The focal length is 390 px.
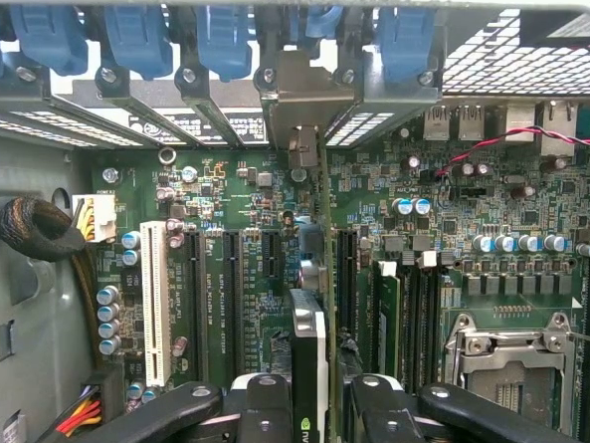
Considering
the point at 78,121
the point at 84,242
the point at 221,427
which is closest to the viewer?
the point at 221,427

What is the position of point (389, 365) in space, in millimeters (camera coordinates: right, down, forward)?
(49, 74, 200)

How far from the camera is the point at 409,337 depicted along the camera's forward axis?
0.217m

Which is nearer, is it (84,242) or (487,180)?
(84,242)

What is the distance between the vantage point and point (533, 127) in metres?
0.157

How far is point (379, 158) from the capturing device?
8.36 inches

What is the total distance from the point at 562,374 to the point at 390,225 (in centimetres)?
13.4

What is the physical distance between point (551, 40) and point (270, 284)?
165 mm

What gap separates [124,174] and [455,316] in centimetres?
19.8

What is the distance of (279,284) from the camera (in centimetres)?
21.5

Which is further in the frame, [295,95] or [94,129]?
[94,129]

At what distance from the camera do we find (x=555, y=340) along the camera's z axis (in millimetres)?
218

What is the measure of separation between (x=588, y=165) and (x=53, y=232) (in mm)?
272

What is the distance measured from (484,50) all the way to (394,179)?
0.096 meters

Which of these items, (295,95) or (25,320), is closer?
(295,95)

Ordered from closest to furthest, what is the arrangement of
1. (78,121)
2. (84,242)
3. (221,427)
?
(221,427) → (78,121) → (84,242)

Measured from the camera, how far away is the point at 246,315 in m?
0.216

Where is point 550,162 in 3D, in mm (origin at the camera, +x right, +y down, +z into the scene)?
(137, -31, 209)

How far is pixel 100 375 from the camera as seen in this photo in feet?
0.650

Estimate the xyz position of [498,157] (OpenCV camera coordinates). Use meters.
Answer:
(0.111, -0.035, 0.213)

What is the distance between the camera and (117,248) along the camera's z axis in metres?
0.210

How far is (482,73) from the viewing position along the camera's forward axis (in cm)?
14.6

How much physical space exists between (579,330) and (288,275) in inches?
6.75
